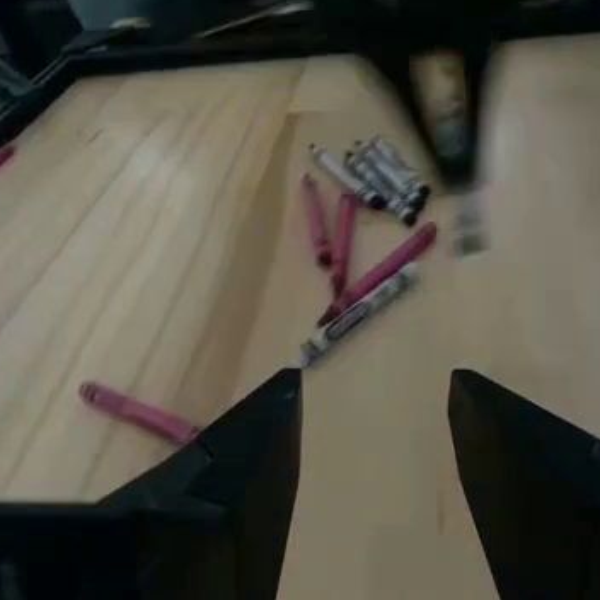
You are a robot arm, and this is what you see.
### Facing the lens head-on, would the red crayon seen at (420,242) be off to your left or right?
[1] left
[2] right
[1]

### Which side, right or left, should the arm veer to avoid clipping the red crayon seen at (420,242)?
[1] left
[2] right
[1]

